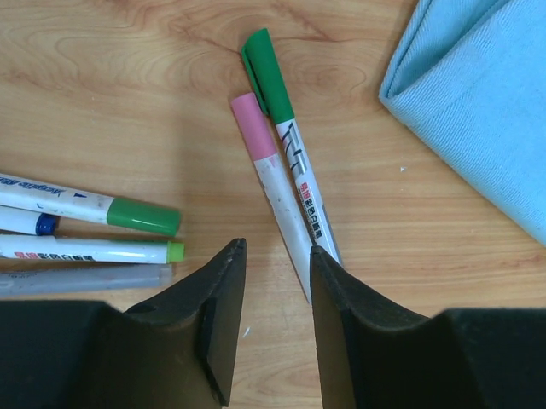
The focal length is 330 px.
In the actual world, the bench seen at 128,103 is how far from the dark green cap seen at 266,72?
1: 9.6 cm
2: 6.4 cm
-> 2
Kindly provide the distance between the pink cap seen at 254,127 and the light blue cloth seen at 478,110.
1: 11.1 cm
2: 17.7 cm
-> 1
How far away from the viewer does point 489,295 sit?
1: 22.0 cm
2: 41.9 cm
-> 1
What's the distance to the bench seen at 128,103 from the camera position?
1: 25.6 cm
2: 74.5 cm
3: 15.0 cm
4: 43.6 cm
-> 3
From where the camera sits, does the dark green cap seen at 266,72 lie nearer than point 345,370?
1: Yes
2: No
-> 2
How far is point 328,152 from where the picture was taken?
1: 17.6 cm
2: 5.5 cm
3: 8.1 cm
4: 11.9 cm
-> 1
